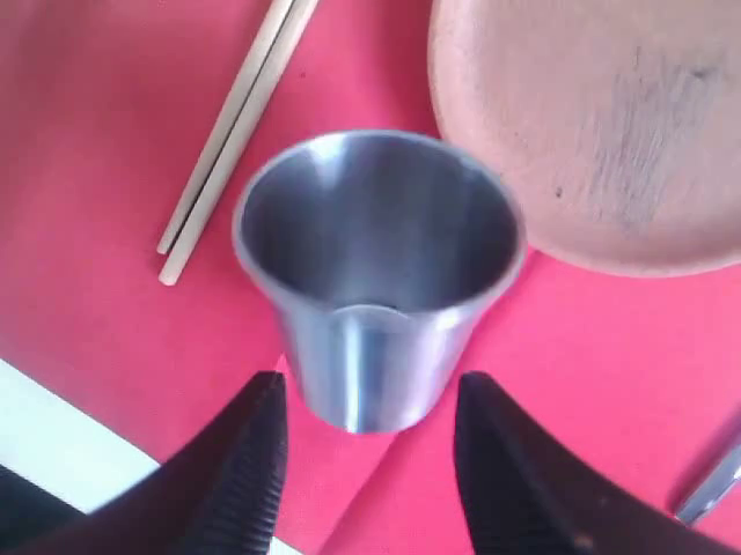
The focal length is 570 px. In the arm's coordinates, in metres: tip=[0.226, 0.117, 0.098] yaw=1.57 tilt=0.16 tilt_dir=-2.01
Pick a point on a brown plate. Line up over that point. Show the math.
Brown plate: pixel (602, 128)
Where the gripper would land: (408, 264)
Error right in the image: about 0.065 m
Error up in the image: about 0.054 m
Image right, in the arm's axes = (cos(yaw), sin(yaw)) = (cos(1.57), sin(1.57)) = (0.001, 1.000)
Image up, in the arm's axes = (-sin(yaw), cos(yaw)) = (-1.000, 0.001)
Move = error right * image right + error up * image up = 0.065 * (0.001, 1.000) + 0.054 * (-1.000, 0.001) = (-0.054, 0.065) m
New position = tip + move = (0.226, 0.117) + (-0.054, 0.065) = (0.172, 0.182) m
Length of the move = sqrt((-0.054)^2 + 0.065^2) = 0.085 m
Lined up before moving (within 0.02 m)? 0.085 >= 0.02, so no
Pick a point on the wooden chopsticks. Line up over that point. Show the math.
Wooden chopsticks: pixel (233, 139)
Where the gripper would land: (408, 264)
Error right in the image: about -0.068 m
Error up in the image: about 0.046 m
Image right, in the arm's axes = (cos(yaw), sin(yaw)) = (cos(1.57), sin(1.57)) = (0.001, 1.000)
Image up, in the arm's axes = (-sin(yaw), cos(yaw)) = (-1.000, 0.001)
Move = error right * image right + error up * image up = -0.068 * (0.001, 1.000) + 0.046 * (-1.000, 0.001) = (-0.046, -0.068) m
New position = tip + move = (0.226, 0.117) + (-0.046, -0.068) = (0.180, 0.049) m
Length of the move = sqrt((-0.046)^2 + (-0.068)^2) = 0.082 m
Lined up before moving (within 0.02 m)? 0.082 >= 0.02, so no
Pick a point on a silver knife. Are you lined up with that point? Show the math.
Silver knife: pixel (709, 491)
Where the gripper would land: (408, 264)
Error right in the image: about 0.123 m
Error up in the image: about -0.085 m
Image right, in the arm's axes = (cos(yaw), sin(yaw)) = (cos(1.57), sin(1.57)) = (0.001, 1.000)
Image up, in the arm's axes = (-sin(yaw), cos(yaw)) = (-1.000, 0.001)
Move = error right * image right + error up * image up = 0.123 * (0.001, 1.000) + (-0.085) * (-1.000, 0.001) = (0.085, 0.123) m
New position = tip + move = (0.226, 0.117) + (0.085, 0.123) = (0.311, 0.240) m
Length of the move = sqrt(0.085^2 + 0.123^2) = 0.150 m
Lined up (within 0.02 m)? 0.150 >= 0.02, so no
